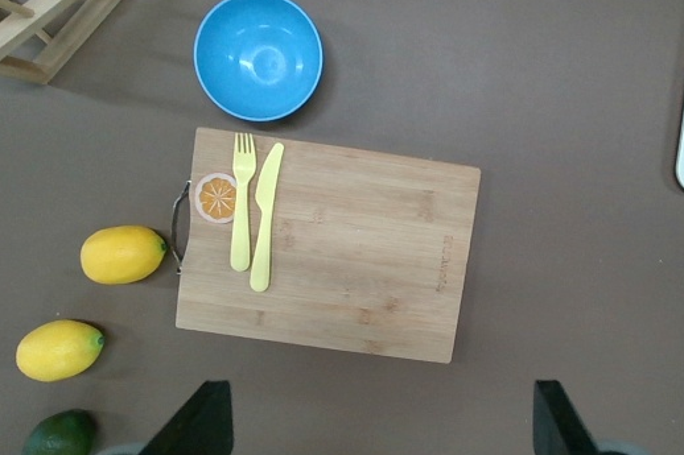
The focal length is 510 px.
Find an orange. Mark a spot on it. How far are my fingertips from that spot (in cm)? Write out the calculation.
Where the fingertips would meet: at (384, 391), depth ≈ 16.4 cm
Orange: at (217, 189), depth ≈ 58.2 cm
Ahead = object depth − fingertip depth = 58.2 − 16.4 = 41.8 cm
Right of the fingertips ≈ -21.7 cm
Down from the fingertips ≈ -7.2 cm
Distance = √(ahead² + right² + down²) = √(41.8² + (-21.7)² + (-7.2)²) = 47.6 cm
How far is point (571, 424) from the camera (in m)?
0.121
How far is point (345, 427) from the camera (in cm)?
63.1
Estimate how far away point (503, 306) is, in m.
0.623
